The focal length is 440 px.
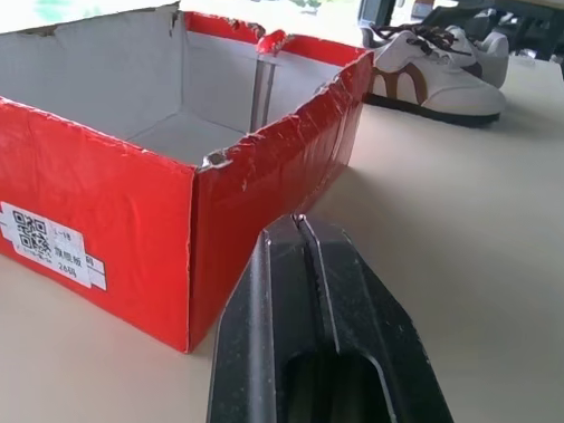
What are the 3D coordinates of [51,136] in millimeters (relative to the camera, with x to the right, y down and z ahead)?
(-78, -25, 145)

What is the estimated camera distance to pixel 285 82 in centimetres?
30.0

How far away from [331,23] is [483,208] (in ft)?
1.715

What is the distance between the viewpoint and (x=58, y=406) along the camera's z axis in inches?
5.60

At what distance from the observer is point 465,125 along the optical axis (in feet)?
1.399

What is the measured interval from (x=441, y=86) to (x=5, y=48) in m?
0.348

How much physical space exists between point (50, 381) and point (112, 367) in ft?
0.068

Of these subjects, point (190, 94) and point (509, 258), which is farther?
point (190, 94)

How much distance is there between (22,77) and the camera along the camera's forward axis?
21.5 centimetres

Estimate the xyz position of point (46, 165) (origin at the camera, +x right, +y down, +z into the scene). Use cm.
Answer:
(-8.4, -1.6, 15.2)

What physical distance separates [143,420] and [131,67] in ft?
0.715

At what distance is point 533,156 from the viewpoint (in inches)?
15.11

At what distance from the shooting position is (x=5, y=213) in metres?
0.177

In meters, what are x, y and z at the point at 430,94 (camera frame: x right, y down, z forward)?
(0.137, -0.108, 0.411)

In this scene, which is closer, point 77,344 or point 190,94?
point 77,344

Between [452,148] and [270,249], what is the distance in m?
0.334

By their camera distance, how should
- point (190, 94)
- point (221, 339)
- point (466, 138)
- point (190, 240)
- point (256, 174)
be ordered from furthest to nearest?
point (466, 138)
point (190, 94)
point (256, 174)
point (190, 240)
point (221, 339)

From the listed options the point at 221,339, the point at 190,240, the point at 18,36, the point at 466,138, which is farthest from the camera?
the point at 466,138

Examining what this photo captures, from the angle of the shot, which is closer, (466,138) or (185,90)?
(185,90)

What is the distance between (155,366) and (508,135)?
1.268ft

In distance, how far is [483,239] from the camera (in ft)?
0.862

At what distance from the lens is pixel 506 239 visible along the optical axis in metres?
0.266

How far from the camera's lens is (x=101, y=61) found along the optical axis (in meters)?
0.256
